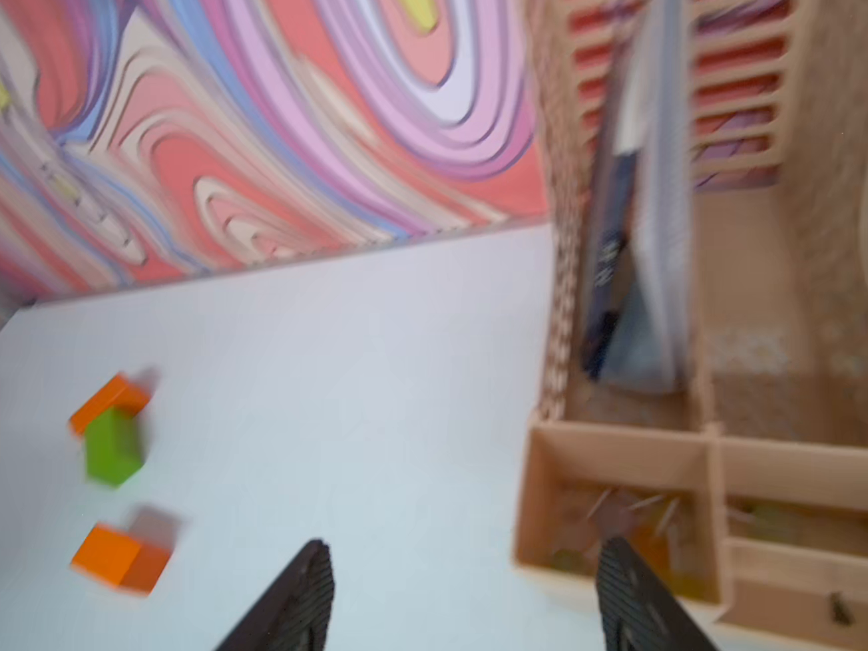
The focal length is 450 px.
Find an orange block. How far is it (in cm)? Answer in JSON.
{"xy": [125, 562], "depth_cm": 32.6}
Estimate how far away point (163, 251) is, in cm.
59.6
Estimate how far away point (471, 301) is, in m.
0.417
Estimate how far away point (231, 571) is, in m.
0.330
